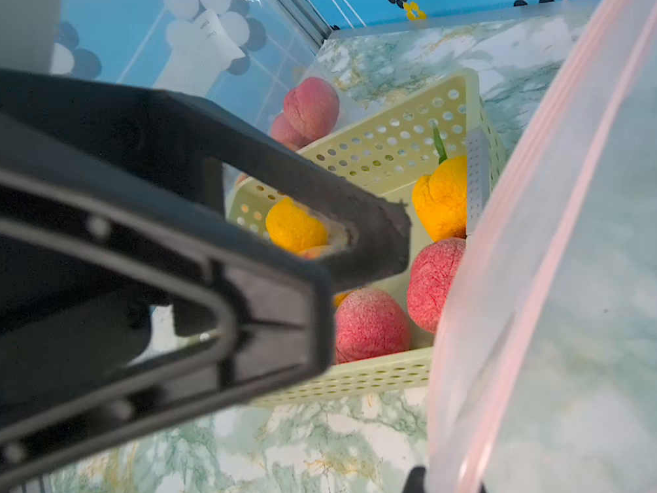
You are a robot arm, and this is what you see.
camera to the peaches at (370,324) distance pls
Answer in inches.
12.3 in.
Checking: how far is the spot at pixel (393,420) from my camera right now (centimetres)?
32.4 cm.
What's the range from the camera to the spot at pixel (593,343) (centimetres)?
24.6 cm.
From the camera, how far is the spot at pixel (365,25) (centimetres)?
69.9 cm.
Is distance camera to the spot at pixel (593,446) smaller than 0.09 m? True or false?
False.
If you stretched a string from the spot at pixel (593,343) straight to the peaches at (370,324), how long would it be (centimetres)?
14.8 cm.
